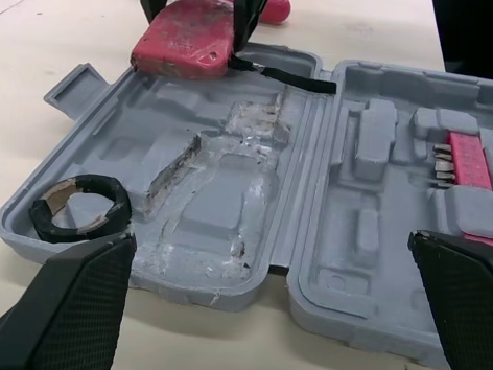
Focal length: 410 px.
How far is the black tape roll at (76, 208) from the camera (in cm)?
17.8
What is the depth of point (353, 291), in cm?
16.4
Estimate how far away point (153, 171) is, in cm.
20.8
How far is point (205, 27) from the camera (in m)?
0.25
